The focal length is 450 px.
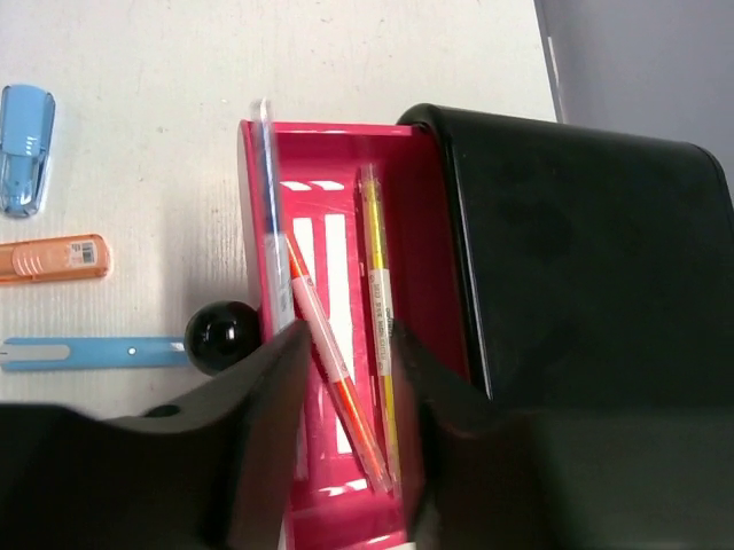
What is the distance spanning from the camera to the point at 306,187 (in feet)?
0.704

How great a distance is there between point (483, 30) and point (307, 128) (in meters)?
0.370

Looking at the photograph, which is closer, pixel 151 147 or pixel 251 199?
pixel 251 199

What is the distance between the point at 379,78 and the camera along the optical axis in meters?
0.405

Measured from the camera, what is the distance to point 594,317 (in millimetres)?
196

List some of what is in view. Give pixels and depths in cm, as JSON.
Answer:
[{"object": "grey-blue stick", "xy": [271, 218], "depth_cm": 17.1}, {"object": "open pink drawer", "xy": [334, 130], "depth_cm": 19.8}]

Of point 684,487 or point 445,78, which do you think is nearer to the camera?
point 684,487

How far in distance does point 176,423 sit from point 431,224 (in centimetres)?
15.0

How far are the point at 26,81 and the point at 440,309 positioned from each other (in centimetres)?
31.5

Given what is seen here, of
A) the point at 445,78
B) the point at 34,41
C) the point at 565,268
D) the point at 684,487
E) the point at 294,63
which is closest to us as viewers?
the point at 684,487

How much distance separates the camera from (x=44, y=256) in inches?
10.60

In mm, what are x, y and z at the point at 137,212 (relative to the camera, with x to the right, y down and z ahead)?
(-158, -48, 306)

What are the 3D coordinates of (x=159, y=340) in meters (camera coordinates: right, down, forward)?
(-0.135, 0.038, 0.290)

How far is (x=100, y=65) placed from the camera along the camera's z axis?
0.316 metres

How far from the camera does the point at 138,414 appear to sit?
283 mm

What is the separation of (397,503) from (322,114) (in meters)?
0.303

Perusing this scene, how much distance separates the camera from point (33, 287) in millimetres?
275

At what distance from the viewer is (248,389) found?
0.088 meters
